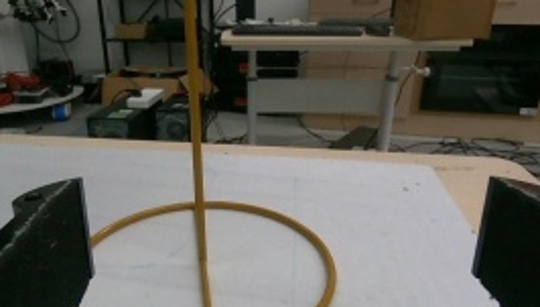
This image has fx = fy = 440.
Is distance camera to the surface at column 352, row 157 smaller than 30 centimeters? Nope
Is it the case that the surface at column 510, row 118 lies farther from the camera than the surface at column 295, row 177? Yep
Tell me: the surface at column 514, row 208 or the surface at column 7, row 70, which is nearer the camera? The surface at column 514, row 208
